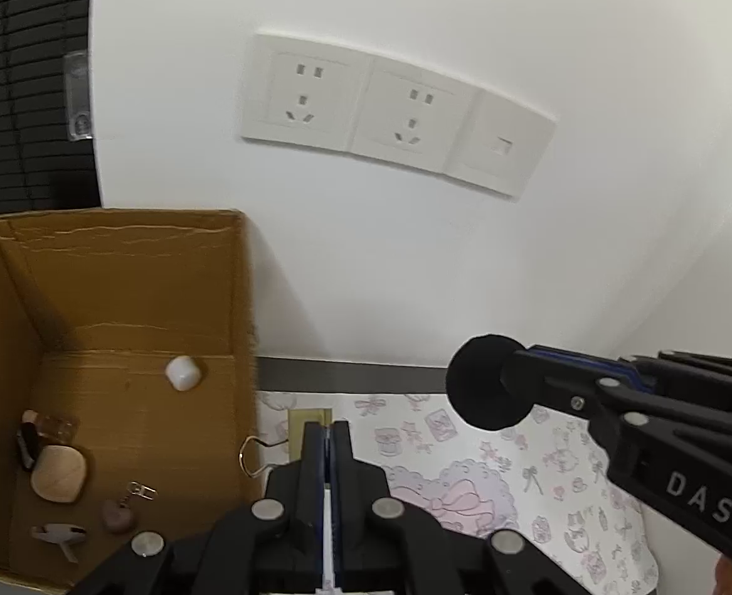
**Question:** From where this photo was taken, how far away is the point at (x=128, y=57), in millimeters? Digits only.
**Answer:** 187

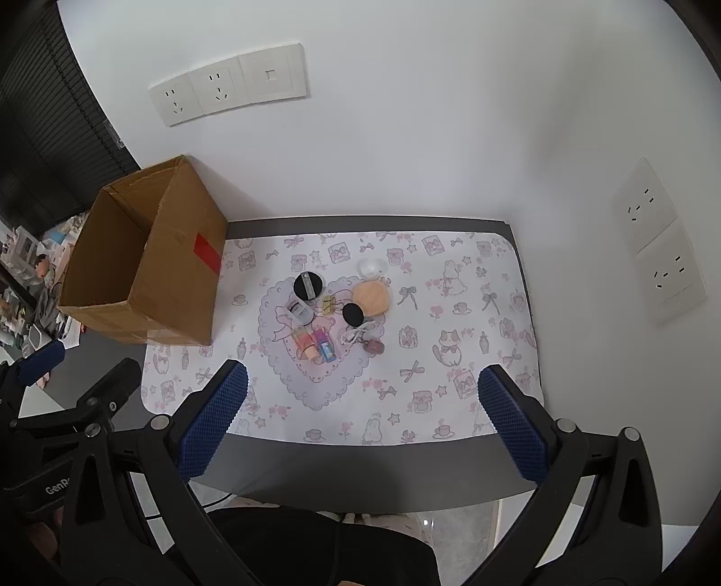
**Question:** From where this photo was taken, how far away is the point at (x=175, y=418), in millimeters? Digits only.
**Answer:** 67

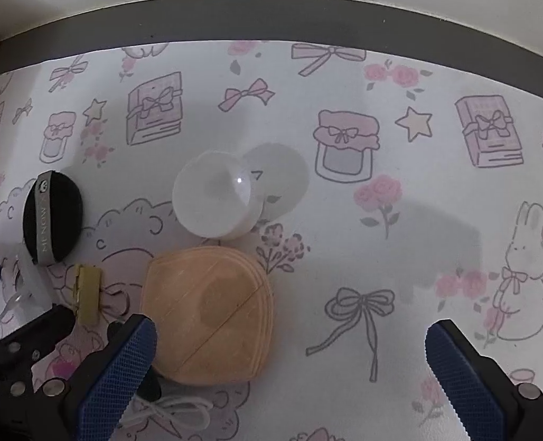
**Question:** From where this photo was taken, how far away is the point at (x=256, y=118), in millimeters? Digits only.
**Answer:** 150

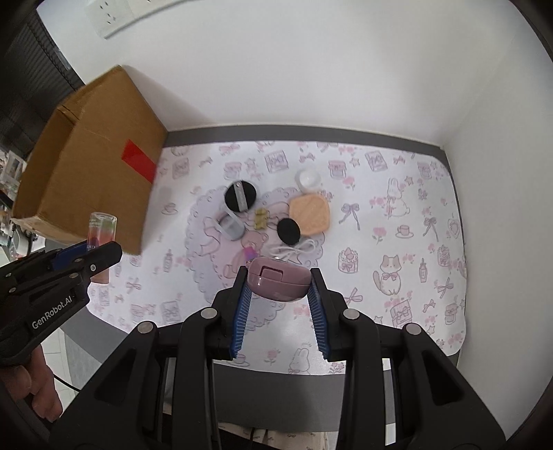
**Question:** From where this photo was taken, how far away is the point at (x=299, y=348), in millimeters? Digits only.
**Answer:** 255

